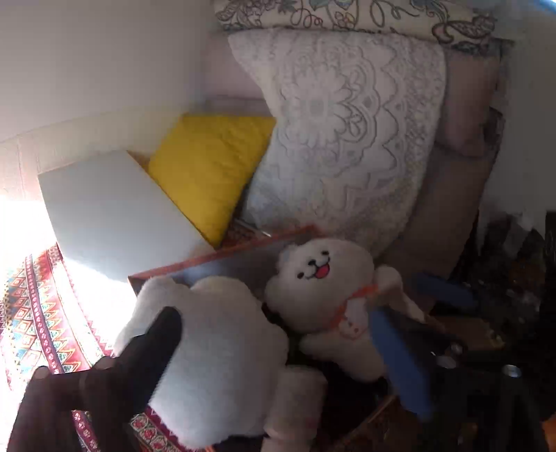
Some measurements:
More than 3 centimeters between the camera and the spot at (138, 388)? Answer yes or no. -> Yes
